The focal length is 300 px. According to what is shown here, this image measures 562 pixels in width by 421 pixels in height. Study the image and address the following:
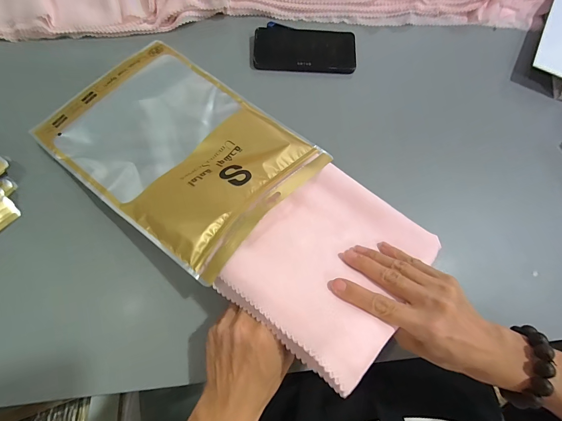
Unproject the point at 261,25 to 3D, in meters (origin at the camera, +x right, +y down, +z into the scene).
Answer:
(-0.034, -0.319, 0.509)

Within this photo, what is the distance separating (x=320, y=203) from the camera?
0.377m

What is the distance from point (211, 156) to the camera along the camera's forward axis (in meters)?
0.401

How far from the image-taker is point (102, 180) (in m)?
0.385

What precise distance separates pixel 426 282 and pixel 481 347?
7.3 cm

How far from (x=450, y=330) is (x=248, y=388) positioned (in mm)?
188

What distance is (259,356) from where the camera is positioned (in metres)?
0.272

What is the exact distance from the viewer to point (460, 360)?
27.1cm

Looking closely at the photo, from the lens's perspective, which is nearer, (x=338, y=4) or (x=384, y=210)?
(x=384, y=210)

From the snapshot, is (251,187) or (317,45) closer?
(251,187)

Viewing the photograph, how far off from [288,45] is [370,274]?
38.6 cm

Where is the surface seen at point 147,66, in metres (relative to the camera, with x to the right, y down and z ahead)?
(-0.209, -0.226, 0.464)

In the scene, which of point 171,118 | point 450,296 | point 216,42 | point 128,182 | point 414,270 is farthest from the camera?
point 216,42

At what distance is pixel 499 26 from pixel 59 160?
755mm

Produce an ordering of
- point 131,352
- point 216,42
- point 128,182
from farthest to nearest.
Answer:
point 216,42 > point 128,182 > point 131,352

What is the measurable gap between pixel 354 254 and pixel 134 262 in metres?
0.268

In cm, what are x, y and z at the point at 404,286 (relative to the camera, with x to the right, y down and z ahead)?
(11.8, 7.3, 28.4)

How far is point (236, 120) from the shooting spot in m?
0.425

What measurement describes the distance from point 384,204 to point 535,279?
0.435 meters

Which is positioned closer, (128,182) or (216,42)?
(128,182)

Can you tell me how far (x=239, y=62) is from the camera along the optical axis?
0.485 m

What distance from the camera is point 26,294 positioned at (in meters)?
0.355

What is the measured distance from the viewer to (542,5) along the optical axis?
1.756 feet
